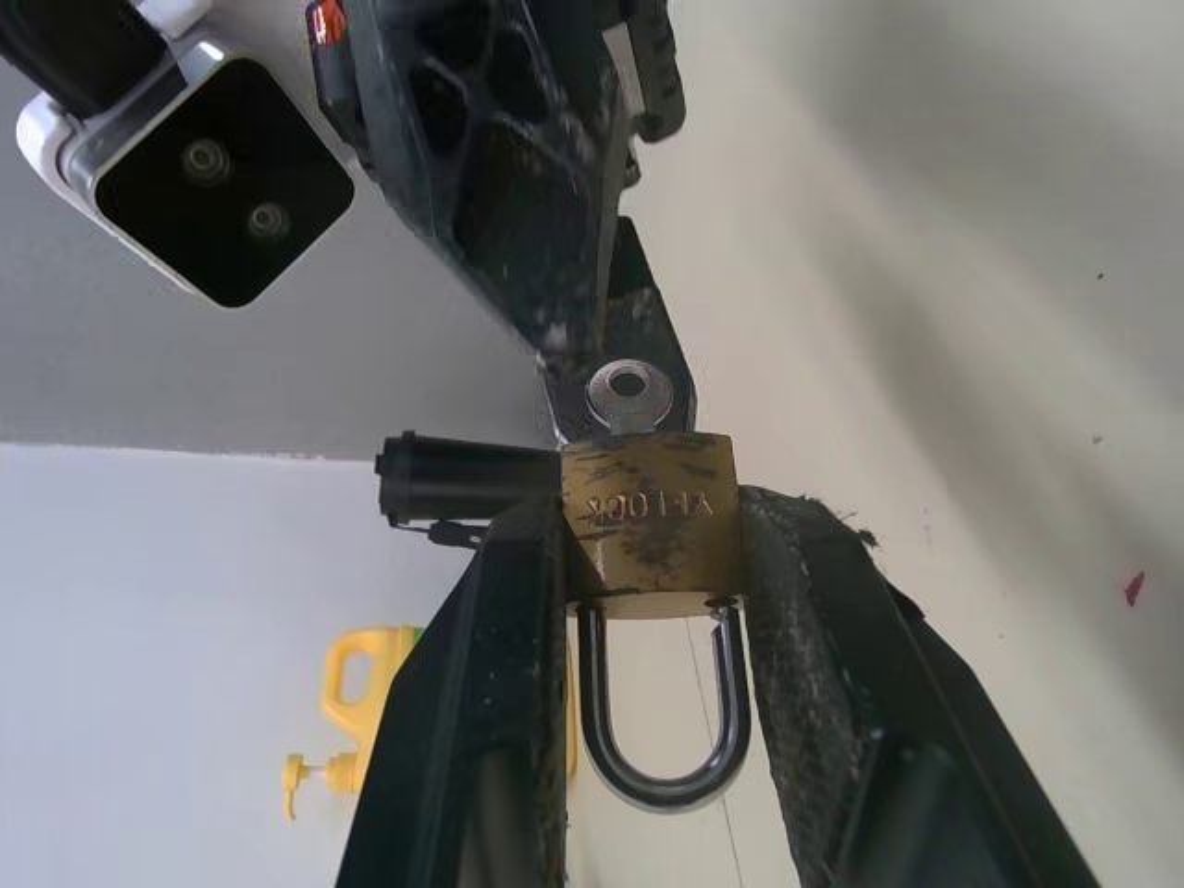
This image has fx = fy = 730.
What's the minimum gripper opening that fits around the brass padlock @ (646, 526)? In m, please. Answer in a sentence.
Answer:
A grasp on the brass padlock @ (646, 526) requires a jaw opening of about 0.023 meters.
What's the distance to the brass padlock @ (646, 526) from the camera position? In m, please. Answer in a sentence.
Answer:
The distance from the camera to the brass padlock @ (646, 526) comes out to 0.092 meters.
